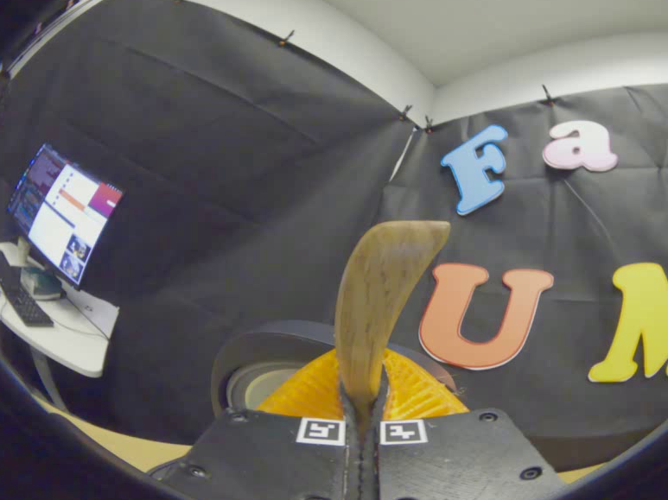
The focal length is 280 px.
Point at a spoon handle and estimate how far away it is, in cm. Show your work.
Position in the image: (378, 301)
Edge pixels: (338, 287), (399, 314)
Size in pixels = √((399 - 338)² + (314 - 287)²) = 67 px
Physical size ≈ 2.4 cm
Depth = focal length × physical size / size in pixels = 280 × 2.4 / 67 = 10.0 cm
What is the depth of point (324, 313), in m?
0.978
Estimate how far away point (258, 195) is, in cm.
105.7
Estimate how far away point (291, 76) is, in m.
1.168
